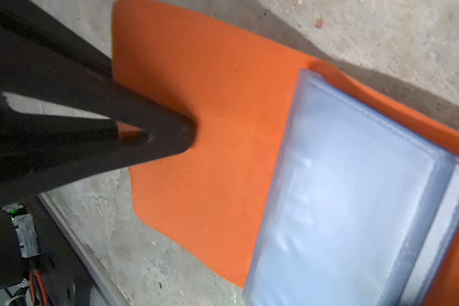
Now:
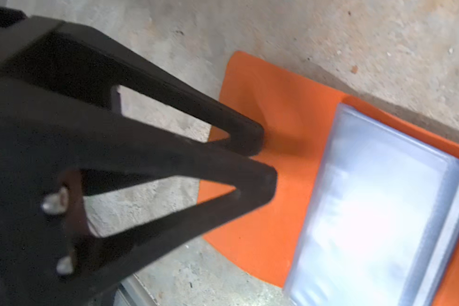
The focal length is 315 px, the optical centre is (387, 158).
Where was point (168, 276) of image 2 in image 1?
[138, 275]
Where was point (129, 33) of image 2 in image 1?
[76, 0]
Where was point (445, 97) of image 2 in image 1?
[435, 52]
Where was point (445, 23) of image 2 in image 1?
out of view
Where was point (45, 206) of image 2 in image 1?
out of view
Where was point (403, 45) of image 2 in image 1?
out of view
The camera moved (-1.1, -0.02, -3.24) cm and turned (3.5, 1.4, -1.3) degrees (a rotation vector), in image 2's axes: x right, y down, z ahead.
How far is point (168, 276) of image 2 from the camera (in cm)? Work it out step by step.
Match in image 1: (138, 275)
Lens distortion: small, but non-square pixels can throw off triangulation
Depth ~ 23.6 cm
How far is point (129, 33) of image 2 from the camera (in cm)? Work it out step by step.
Match in image 1: (76, 0)
Lens distortion: small, but non-square pixels can throw off triangulation
Depth ~ 24.8 cm
